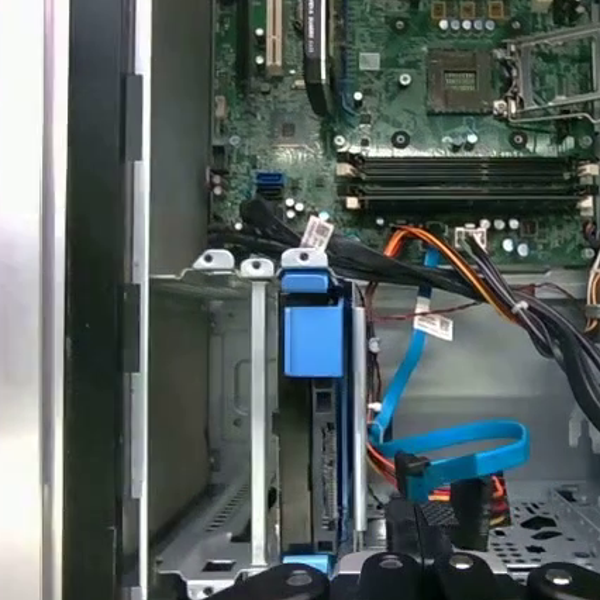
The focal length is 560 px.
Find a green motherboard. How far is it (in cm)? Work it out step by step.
Pixel: (419, 138)
Edges: (215, 114), (591, 117)
Size in pixels = sqrt((591 - 215)^2 + (117 - 114)^2) = 376 px
Actual size ≈ 23.4 cm
Distance from the camera = focal length * actual size / size in pixels = 560 * 23.4 / 376 = 34.9 cm
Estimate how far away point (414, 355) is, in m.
0.299
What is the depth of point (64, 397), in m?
0.192
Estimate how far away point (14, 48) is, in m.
0.375
